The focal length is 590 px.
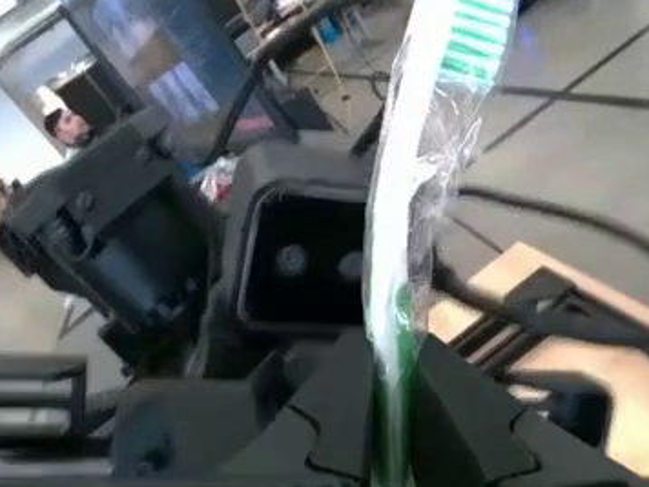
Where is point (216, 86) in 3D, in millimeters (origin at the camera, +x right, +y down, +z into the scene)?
(-164, -238, 902)

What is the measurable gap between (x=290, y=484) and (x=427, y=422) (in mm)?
51

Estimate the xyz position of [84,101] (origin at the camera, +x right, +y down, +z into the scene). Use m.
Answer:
(-1.688, -1.001, 4.186)

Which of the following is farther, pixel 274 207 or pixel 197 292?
pixel 197 292

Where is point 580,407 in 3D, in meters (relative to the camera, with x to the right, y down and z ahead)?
(0.079, 0.050, 0.177)

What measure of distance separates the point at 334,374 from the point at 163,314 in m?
0.149

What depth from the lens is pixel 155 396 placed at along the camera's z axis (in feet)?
0.427

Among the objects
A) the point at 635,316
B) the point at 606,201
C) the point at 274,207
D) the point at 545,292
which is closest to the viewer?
the point at 274,207

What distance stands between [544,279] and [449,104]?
0.633 meters

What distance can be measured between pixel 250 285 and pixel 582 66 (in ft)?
11.381

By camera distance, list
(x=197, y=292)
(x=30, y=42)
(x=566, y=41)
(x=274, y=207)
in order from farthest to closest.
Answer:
(x=30, y=42)
(x=566, y=41)
(x=197, y=292)
(x=274, y=207)

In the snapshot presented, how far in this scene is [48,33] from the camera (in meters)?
4.740

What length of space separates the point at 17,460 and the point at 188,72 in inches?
34.46

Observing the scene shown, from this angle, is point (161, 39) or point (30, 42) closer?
point (161, 39)

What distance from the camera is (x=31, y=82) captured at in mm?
4751

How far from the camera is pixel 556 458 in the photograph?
0.061 m

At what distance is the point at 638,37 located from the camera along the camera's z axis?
309.9 cm

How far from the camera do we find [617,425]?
19.67 inches

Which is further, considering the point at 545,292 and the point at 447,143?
the point at 545,292

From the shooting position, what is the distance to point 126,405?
130mm

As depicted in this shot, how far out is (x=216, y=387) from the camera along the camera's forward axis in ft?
0.441

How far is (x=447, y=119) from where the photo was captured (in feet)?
0.309

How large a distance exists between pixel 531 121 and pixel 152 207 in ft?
10.350
